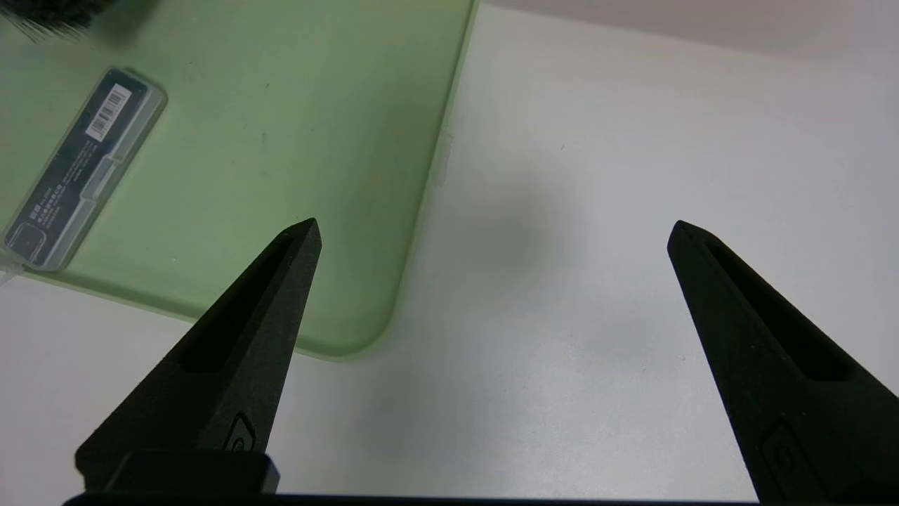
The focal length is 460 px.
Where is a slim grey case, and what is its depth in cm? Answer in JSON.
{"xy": [81, 172], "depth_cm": 26.4}
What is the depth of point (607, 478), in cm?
24.0
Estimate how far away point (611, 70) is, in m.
0.27
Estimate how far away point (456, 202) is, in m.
0.26
